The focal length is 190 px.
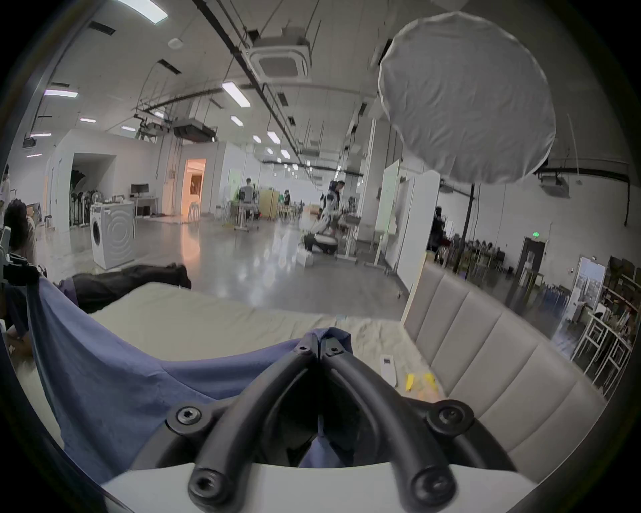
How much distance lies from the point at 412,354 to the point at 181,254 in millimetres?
3367

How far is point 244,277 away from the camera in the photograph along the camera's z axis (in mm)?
2339

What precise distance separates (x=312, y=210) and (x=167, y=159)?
6.00m

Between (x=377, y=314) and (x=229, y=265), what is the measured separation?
2146mm

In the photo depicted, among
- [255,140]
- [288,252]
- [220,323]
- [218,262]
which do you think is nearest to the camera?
[220,323]

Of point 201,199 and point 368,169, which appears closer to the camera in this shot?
point 368,169

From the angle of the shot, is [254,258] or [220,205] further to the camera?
[220,205]

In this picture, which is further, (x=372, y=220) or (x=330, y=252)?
(x=372, y=220)

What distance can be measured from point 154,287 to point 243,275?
158.8 centimetres

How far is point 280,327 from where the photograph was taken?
0.77 metres

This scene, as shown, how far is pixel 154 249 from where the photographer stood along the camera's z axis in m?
2.54

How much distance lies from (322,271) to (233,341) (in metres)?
2.41

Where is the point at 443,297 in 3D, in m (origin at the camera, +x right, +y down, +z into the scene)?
(0.473, 0.156, 0.623)

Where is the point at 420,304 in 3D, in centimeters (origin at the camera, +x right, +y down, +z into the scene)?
(45.7, 21.9, 77.4)

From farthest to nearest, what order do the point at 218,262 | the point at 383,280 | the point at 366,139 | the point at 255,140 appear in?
1. the point at 255,140
2. the point at 366,139
3. the point at 383,280
4. the point at 218,262

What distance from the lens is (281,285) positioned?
229.2 centimetres

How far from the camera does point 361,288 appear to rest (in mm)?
2566

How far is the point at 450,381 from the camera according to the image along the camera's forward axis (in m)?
0.45

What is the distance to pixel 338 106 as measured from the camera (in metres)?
5.14

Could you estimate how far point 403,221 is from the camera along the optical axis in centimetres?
326.6

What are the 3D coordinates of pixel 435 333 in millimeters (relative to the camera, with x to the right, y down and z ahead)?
(447, 298, 617)

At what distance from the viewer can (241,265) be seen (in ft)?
8.85

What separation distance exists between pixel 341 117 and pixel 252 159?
382.1cm
